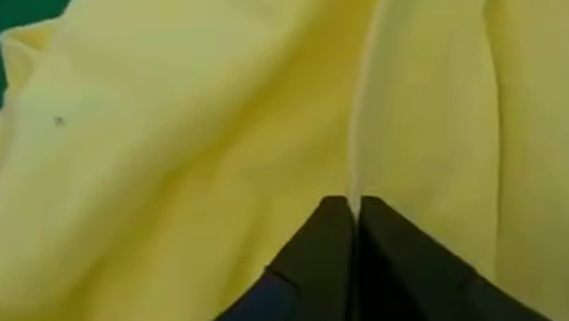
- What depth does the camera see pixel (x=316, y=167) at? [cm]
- Around 13.8 cm
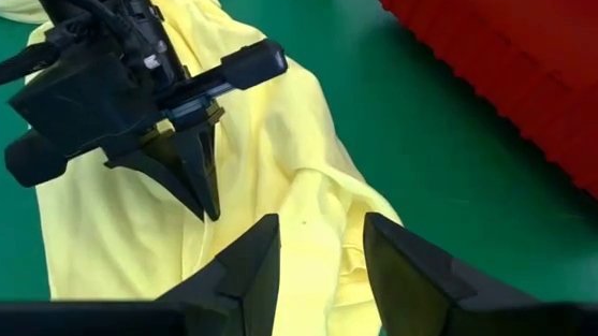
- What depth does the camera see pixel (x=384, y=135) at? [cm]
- Around 36.5 cm
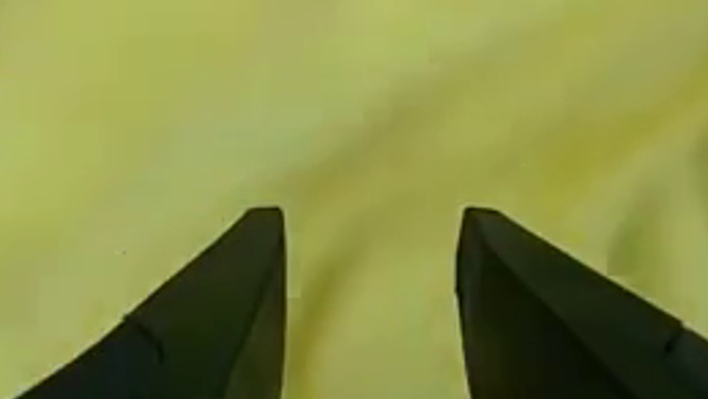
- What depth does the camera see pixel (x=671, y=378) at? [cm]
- Around 6.9 cm
